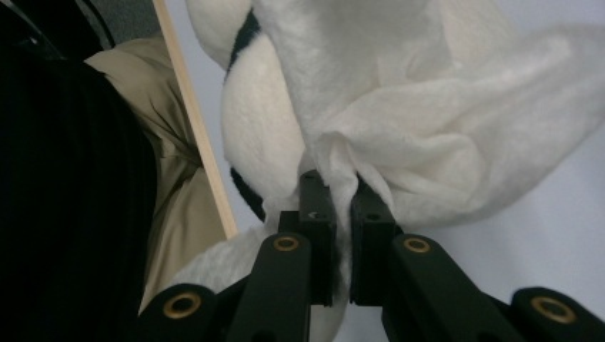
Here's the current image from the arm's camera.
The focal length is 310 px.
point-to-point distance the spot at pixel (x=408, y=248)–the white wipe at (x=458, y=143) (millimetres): 43
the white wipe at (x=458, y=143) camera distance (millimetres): 93
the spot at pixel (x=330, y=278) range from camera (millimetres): 80
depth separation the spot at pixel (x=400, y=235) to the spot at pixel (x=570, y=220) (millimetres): 124
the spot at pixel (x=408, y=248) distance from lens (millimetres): 68
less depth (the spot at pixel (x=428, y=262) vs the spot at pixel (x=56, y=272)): spot at pixel (x=428, y=262)
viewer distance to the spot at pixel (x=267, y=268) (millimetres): 62
